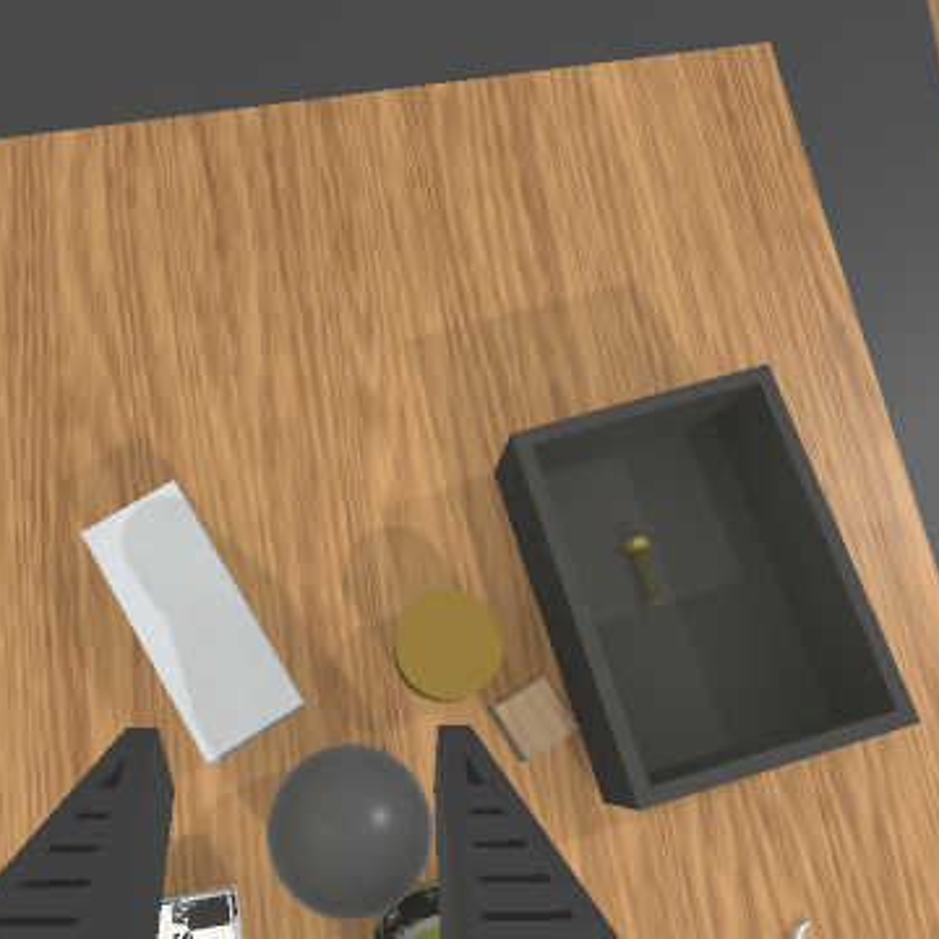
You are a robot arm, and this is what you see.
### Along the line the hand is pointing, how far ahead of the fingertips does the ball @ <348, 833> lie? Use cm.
Around 8.2 cm

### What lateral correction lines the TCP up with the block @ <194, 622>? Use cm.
5.6 cm to the left

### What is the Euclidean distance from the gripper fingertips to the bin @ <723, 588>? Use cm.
Around 29.2 cm

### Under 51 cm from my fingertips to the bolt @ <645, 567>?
Yep

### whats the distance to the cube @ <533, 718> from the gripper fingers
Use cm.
Around 23.4 cm

